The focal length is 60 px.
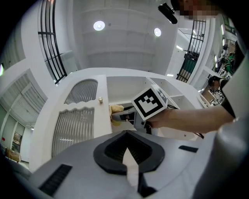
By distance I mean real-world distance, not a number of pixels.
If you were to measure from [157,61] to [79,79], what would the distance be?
179.40 inches

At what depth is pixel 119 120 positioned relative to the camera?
0.205 meters

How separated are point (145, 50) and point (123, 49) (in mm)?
1325

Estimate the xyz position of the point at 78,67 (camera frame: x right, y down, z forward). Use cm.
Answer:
(-234.3, -166.2, 224.1)

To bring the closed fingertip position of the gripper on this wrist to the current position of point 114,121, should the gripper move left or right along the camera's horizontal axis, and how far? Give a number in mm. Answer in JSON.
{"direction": "left", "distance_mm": 56}

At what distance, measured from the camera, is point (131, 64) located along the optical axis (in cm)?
329.9

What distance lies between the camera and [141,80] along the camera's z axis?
1.894 feet

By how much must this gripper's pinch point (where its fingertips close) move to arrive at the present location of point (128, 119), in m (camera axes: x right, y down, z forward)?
(0.001, 0.010, 0.076)

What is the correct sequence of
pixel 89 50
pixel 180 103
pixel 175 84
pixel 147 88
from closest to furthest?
pixel 147 88, pixel 180 103, pixel 175 84, pixel 89 50

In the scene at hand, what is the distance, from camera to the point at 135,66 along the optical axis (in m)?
3.420

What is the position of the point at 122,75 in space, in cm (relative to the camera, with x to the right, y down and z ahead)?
(-3.0, -22.2, 50.4)

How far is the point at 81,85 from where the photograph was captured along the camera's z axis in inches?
13.32

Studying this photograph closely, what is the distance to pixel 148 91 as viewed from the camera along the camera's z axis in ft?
0.425

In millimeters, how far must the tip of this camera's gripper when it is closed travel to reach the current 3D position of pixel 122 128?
343

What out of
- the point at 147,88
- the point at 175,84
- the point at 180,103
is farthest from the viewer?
the point at 175,84

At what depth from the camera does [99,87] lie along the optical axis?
1.061ft

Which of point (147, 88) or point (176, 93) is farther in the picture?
point (176, 93)

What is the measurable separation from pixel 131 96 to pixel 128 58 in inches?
132.93

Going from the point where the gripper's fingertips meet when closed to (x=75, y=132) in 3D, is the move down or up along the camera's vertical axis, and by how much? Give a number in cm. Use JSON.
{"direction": "down", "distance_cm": 5.4}

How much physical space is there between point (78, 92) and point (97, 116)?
0.215 meters

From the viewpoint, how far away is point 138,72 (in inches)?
54.03

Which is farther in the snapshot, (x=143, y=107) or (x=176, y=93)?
(x=176, y=93)

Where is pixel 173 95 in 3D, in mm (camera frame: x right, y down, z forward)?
(383, -38, 387)

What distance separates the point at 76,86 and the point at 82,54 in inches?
132.50

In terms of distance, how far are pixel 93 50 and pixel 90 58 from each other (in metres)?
0.405

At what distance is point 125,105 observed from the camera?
0.291 meters

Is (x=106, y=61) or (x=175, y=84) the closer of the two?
(x=175, y=84)
